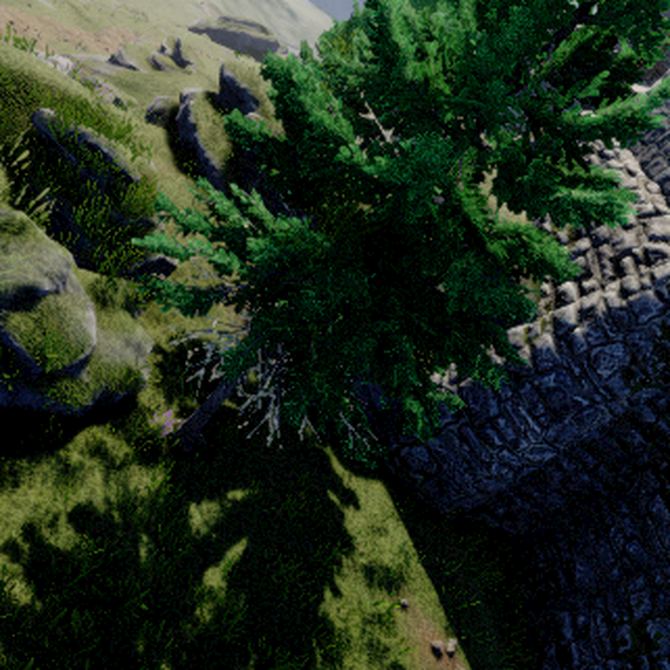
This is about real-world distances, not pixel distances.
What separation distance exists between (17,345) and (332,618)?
713 centimetres

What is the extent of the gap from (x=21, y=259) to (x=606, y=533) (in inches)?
582

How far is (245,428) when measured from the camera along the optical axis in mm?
14383

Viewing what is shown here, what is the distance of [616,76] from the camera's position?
8.67 m

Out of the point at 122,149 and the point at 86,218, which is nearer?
the point at 86,218

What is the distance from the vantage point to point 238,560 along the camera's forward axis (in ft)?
36.0

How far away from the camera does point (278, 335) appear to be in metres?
8.81

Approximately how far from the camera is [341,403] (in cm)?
1110

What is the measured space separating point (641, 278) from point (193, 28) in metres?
68.0

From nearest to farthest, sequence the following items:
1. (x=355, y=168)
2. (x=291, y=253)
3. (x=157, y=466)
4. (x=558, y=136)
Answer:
(x=291, y=253) < (x=558, y=136) < (x=355, y=168) < (x=157, y=466)

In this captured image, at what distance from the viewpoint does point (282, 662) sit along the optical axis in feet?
34.4

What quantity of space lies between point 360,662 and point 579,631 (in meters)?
7.09

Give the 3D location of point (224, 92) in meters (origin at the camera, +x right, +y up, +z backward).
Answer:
(-3.78, 8.23, -23.25)

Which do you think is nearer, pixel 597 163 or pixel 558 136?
pixel 558 136

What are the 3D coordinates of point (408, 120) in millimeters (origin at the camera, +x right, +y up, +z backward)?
(1834, 5387, -17038)

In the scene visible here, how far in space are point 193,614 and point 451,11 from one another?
1405 centimetres

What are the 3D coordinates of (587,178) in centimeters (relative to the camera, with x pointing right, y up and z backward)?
(341, 210, -908)

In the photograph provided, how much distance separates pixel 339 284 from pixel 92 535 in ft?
19.1

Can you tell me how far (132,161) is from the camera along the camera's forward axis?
15.7m

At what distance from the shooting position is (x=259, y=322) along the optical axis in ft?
29.2

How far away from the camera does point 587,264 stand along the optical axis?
16.9m

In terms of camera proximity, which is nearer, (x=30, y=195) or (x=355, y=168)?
(x=355, y=168)

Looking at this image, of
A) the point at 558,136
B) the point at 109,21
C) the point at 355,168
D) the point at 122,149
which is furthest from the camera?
the point at 109,21
